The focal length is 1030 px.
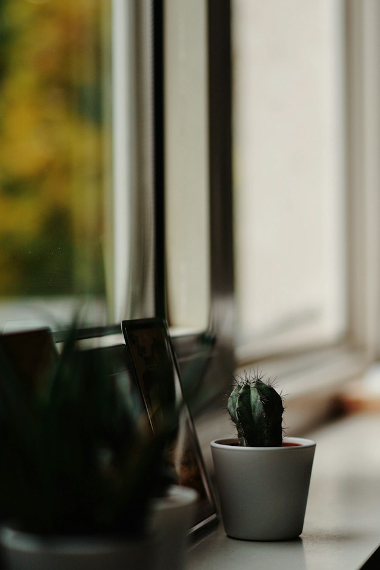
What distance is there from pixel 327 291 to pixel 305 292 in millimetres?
124

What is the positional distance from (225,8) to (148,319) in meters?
0.58

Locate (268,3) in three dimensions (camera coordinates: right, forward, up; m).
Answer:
(0.15, 1.92, 0.53)

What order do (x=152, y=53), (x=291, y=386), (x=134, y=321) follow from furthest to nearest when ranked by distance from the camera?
(x=291, y=386) > (x=152, y=53) > (x=134, y=321)

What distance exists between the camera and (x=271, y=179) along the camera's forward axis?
6.35 ft

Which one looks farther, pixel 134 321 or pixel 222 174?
pixel 222 174

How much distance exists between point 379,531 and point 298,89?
4.08 ft

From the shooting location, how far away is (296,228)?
2.09m

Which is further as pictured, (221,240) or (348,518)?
(221,240)

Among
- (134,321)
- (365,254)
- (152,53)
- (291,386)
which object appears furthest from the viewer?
(365,254)

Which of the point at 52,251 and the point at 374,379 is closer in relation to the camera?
the point at 52,251

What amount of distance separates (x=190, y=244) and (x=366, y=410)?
827 millimetres

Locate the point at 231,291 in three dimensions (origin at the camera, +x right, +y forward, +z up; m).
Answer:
(0.06, 1.39, -0.01)

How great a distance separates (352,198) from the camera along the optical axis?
2.39 metres

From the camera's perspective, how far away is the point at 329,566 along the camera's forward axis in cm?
89

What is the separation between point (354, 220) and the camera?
7.89 feet

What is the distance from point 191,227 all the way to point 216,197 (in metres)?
0.06

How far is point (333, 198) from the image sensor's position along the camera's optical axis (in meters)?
2.27

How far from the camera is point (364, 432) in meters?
1.79

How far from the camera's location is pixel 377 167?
242 centimetres

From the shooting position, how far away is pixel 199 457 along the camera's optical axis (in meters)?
1.00

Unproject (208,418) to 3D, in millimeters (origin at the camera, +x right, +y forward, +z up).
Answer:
(24, 1349, -173)

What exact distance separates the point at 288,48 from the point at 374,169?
0.48m
